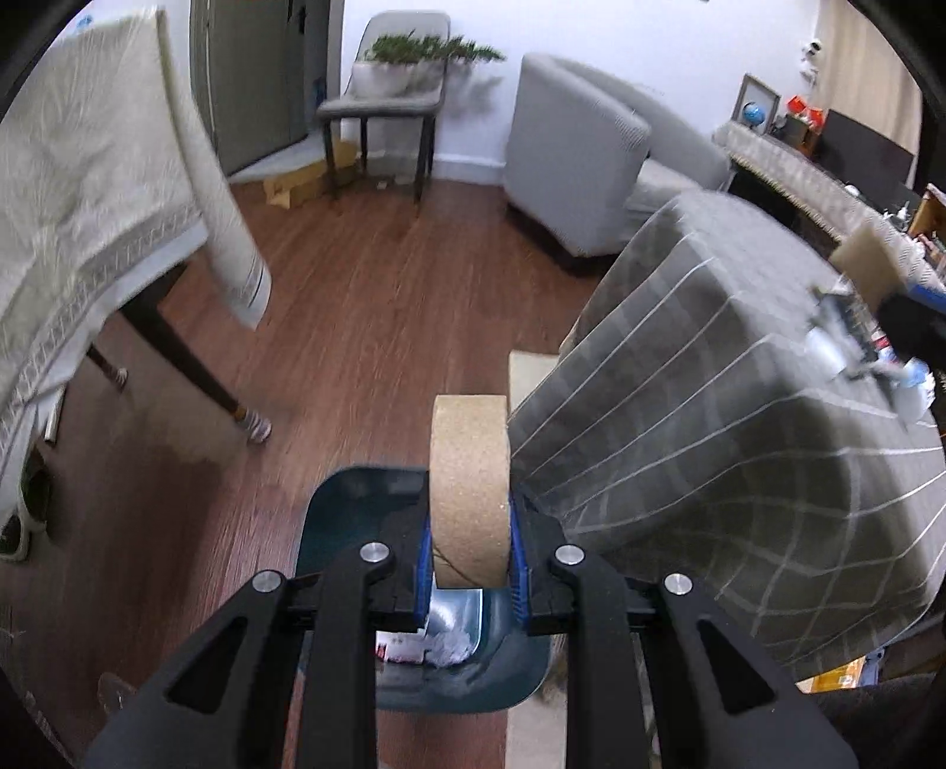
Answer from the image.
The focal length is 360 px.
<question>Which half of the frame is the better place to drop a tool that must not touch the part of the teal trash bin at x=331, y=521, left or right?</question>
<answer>Right.</answer>
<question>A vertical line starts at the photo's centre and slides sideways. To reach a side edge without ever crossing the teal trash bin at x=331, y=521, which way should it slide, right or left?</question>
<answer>Right.</answer>
